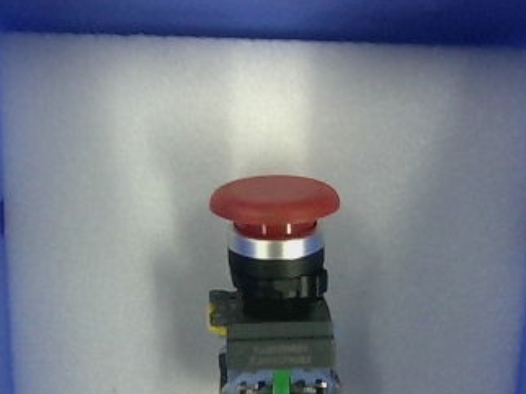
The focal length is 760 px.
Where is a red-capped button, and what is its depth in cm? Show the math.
Pixel: (278, 205)
Edge pixels: (209, 206), (337, 206)
Apparent span = 337 - 209 = 128 px
Actual span: about 3.7 cm
Depth = focal length * actual span / apparent span = 760 * 3.7 / 128 = 22.0 cm
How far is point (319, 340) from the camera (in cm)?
22.2
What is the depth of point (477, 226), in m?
0.252
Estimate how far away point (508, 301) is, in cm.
25.8
